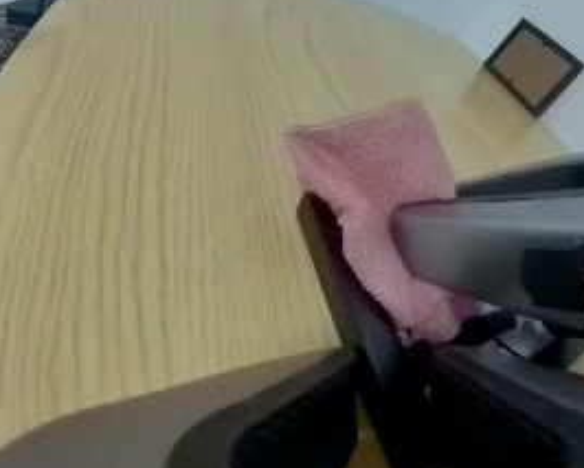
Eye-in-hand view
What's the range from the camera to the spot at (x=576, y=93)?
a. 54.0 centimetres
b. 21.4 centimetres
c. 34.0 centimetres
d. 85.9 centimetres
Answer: c
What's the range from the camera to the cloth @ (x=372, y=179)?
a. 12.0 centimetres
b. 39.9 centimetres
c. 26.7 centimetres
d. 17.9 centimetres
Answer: a
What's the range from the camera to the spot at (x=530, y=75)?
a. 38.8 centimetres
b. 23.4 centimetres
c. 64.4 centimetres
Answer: a
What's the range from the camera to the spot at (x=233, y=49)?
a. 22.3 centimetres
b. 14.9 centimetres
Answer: a
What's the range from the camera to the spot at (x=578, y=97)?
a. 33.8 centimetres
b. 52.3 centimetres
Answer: a
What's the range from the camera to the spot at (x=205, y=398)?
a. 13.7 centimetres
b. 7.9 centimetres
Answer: b
